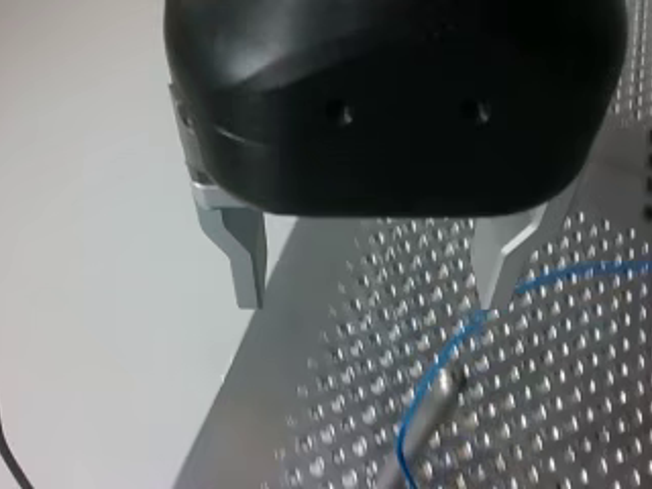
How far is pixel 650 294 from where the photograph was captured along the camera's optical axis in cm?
44.7

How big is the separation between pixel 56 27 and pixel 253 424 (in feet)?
1.414

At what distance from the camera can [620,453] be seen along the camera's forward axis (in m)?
0.378

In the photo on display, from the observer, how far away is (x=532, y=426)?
381mm

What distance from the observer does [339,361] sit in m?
0.394

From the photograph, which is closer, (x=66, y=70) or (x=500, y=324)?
(x=500, y=324)

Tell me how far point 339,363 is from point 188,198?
6.81 inches

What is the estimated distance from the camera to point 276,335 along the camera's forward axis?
15.78 inches

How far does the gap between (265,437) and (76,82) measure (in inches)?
13.93

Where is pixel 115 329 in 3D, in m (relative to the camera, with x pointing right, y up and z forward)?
(-0.135, -0.054, 0.395)

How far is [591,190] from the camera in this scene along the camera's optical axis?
1.640ft

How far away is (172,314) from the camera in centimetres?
40.5

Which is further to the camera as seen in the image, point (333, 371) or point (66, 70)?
point (66, 70)

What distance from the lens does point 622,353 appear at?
417 mm

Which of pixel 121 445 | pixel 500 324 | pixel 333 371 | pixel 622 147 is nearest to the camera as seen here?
pixel 121 445

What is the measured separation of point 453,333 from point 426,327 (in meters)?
0.018

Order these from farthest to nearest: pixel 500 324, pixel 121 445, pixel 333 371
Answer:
pixel 500 324 > pixel 333 371 > pixel 121 445

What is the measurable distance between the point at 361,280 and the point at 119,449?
0.618ft

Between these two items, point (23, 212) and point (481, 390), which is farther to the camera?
point (23, 212)

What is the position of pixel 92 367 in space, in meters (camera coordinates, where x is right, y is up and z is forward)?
(-0.143, -0.076, 0.379)

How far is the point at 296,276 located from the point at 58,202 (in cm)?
18.2

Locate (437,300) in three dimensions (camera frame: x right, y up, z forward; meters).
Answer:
(0.077, -0.039, 0.427)

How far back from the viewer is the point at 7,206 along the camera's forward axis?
0.445 metres
